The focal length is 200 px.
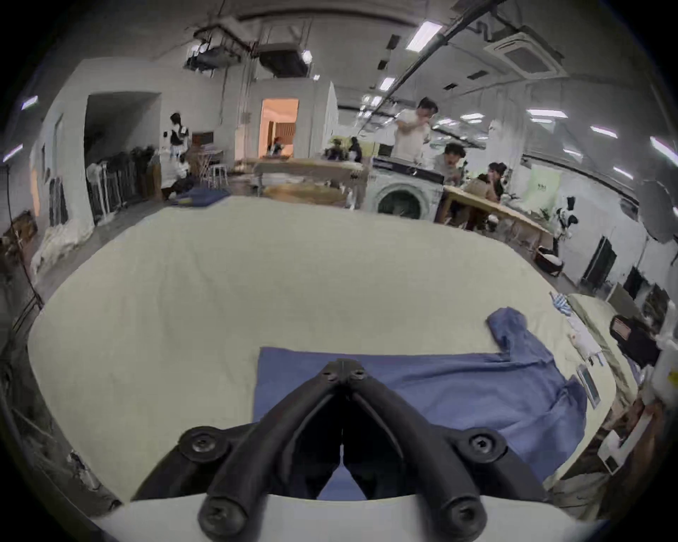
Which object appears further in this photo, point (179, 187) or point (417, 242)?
point (179, 187)

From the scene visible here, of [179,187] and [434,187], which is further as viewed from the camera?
[179,187]

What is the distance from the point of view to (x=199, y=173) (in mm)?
3339

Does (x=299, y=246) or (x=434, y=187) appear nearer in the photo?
(x=299, y=246)

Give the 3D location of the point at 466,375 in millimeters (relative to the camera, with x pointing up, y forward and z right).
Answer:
(-179, 270, 218)

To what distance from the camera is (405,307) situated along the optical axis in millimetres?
405

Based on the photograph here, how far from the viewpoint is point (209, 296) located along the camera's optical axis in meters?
0.338

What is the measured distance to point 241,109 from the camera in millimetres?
4001

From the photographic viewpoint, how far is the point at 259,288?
0.385 m

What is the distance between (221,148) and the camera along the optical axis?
4392 mm

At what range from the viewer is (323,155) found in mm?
2478

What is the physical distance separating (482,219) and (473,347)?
7.992 feet

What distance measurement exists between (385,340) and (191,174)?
12.982ft

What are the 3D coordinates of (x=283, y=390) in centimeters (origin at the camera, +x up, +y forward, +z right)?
(-15.7, 22.8, -7.4)

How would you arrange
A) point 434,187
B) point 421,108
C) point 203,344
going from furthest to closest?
point 421,108 → point 434,187 → point 203,344

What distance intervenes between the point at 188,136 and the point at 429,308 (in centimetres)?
417.2

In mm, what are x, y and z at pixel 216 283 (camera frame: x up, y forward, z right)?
(-26, 370, -256)

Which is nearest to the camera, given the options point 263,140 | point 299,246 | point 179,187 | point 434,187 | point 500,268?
point 299,246

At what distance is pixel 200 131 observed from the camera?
3583 millimetres

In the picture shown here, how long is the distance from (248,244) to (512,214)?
210.7 centimetres

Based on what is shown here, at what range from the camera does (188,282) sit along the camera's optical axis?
355 mm

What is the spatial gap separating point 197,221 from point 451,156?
8.045ft
